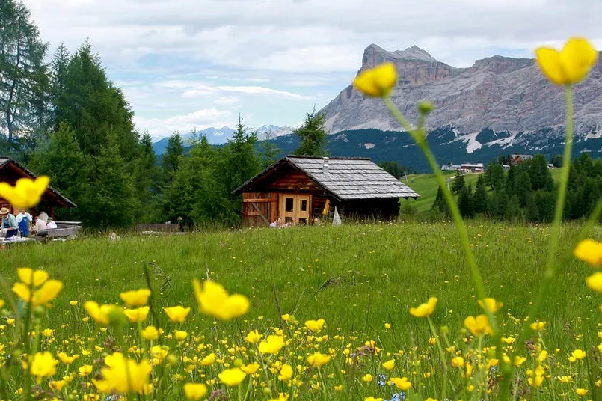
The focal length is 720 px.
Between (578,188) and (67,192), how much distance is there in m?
24.3

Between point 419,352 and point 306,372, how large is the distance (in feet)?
2.73

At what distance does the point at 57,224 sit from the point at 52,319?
2367 cm

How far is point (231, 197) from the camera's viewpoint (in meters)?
39.7

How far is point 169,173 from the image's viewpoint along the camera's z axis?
2179 inches

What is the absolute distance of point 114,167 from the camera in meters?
37.7

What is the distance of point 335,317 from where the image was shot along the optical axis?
280 inches

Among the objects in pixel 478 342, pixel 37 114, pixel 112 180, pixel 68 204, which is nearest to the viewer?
pixel 478 342

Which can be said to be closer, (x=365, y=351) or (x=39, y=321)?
(x=39, y=321)

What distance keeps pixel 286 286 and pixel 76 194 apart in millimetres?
29336

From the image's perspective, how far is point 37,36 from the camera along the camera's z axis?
45415 mm

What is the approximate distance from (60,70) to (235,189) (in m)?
20.3

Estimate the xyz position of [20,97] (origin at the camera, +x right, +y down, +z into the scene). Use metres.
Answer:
(-17.26, -6.28, 44.26)

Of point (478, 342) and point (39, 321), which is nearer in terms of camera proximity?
point (39, 321)

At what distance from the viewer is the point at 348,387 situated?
2.17 m

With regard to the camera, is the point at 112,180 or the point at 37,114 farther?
the point at 37,114

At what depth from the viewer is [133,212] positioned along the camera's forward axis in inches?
1531

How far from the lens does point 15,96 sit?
44257 millimetres

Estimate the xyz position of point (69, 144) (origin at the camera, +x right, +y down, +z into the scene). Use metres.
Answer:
(-11.98, -2.88, 37.04)

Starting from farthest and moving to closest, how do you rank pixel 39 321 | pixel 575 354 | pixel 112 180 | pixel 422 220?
pixel 112 180 → pixel 422 220 → pixel 575 354 → pixel 39 321

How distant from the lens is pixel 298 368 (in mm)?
3047

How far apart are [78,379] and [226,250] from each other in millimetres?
9525

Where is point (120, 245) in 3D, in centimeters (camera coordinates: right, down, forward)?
(-353, 90, 1395)
